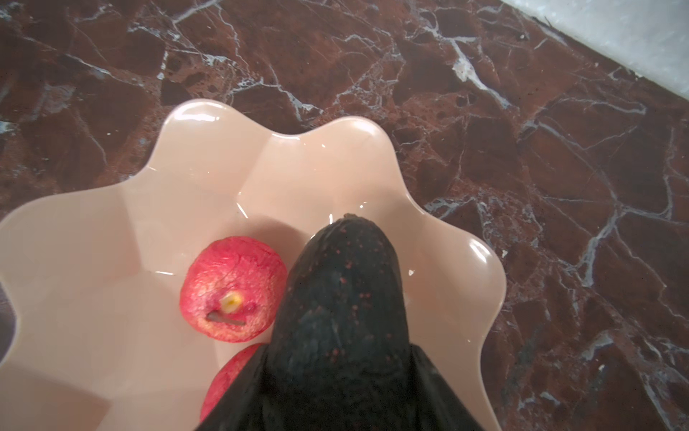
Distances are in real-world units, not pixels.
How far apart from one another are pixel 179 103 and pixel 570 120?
1.173 feet

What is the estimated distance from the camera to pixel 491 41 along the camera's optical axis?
0.246 m

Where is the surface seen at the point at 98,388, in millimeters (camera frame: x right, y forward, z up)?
(-128, 131, -87)

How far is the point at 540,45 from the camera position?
9.83 inches

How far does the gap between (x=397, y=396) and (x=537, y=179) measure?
231 mm

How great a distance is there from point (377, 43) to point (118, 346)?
295mm

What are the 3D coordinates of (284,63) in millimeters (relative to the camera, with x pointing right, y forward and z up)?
(-47, 223, 131)

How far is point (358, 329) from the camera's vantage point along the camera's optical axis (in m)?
0.073

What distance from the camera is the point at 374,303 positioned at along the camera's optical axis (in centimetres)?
7.8

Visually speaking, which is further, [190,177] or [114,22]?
[114,22]

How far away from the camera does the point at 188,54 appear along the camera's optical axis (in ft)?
0.714

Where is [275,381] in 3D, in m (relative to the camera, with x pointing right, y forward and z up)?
(-0.018, 0.073, -0.046)

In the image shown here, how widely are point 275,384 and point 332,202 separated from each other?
10.9 centimetres

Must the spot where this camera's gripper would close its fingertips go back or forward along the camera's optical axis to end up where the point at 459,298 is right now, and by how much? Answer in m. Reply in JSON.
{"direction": "forward", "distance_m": 0.040}

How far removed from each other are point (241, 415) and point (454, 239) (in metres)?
0.120

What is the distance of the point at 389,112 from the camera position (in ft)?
0.719

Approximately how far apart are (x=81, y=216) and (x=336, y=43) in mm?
230

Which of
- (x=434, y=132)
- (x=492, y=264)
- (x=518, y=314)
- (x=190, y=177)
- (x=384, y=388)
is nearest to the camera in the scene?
(x=384, y=388)

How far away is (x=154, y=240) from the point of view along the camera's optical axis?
14.9cm

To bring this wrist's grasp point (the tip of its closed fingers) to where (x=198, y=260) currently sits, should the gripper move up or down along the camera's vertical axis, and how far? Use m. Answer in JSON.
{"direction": "up", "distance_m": 0.028}

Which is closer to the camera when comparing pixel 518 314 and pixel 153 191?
pixel 153 191

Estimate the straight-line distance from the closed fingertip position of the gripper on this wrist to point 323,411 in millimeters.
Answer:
27

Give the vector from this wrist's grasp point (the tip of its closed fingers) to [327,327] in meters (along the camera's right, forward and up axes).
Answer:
(-0.001, -0.021, 0.019)

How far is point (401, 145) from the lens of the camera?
213 mm

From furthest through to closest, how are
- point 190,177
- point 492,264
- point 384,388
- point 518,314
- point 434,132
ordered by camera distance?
point 434,132 → point 518,314 → point 190,177 → point 492,264 → point 384,388

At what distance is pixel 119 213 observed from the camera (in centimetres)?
13.6

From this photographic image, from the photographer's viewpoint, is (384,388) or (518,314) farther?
(518,314)
